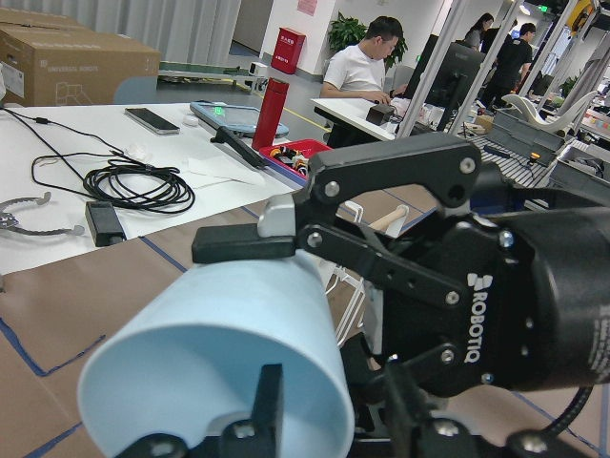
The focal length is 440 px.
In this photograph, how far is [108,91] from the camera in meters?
2.838

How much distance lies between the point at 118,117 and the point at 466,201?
4.203 feet

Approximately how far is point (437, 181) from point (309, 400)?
0.092 meters

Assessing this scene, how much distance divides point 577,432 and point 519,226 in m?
0.638

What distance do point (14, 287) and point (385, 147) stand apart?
545 millimetres

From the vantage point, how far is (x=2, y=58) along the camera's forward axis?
2.473m

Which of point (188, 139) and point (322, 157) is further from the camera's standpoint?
point (188, 139)

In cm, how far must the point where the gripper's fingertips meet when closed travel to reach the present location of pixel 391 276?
4.5

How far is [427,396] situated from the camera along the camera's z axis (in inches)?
7.74

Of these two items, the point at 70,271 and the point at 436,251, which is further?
the point at 70,271

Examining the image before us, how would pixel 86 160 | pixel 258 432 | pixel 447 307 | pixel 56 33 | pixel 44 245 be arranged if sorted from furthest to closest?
pixel 56 33
pixel 86 160
pixel 44 245
pixel 447 307
pixel 258 432

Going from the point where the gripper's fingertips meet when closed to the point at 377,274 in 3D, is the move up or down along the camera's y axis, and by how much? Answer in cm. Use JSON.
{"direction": "up", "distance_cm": 4.2}

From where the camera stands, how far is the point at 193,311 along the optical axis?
0.388ft

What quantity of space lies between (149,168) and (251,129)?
46.9 cm

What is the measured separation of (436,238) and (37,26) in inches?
129.05

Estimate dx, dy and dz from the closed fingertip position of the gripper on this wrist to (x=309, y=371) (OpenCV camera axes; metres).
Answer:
(-0.012, -0.006, 0.001)

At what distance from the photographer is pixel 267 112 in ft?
4.341

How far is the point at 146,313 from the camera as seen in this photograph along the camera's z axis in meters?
0.129

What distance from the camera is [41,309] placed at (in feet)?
1.711

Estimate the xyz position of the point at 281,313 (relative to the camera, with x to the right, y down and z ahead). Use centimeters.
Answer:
(-0.7, 2.3, 12.5)

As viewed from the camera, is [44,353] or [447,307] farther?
[44,353]

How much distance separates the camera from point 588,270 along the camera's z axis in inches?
6.12

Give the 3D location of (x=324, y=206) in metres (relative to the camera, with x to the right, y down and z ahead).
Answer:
(0.006, -0.009, 0.156)

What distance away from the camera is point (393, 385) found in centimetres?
14.6

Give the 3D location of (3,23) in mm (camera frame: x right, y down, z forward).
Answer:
(-1756, -1198, 2533)

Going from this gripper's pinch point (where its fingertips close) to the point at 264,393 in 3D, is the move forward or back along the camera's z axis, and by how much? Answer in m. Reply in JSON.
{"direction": "back", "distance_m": 0.027}

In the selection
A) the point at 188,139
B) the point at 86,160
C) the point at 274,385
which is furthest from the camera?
the point at 188,139
